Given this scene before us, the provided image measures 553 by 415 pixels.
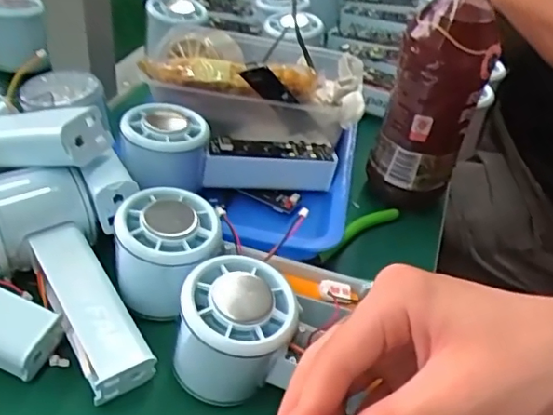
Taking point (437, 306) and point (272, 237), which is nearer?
point (437, 306)

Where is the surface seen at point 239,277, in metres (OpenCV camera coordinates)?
(-0.018, 0.035, 0.276)

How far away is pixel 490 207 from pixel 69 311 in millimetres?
552

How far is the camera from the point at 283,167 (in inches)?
15.58

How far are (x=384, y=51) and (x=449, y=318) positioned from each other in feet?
1.328

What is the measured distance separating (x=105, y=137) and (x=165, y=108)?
0.064m

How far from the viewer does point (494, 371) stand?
0.198m

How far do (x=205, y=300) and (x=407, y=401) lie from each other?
0.113 metres

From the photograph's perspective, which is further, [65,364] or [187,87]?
[187,87]

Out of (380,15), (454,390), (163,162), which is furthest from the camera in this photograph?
(380,15)

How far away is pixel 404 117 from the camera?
38.3cm

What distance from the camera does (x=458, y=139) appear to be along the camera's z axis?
1.276 ft

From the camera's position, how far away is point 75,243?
31.7 cm

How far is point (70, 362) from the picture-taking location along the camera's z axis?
0.293 m

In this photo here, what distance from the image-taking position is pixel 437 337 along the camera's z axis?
213mm

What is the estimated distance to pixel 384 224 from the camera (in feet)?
1.348

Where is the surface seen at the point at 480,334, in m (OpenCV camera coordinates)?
(0.077, 0.048, 0.208)

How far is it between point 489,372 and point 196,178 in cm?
24.3

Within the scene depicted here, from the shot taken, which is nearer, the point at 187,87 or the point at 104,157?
the point at 104,157

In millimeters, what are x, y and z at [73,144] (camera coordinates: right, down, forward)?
(-114, -35, 308)

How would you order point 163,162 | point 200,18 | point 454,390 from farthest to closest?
point 200,18 > point 163,162 > point 454,390

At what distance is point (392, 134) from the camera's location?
395mm

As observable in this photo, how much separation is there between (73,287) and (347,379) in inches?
6.33
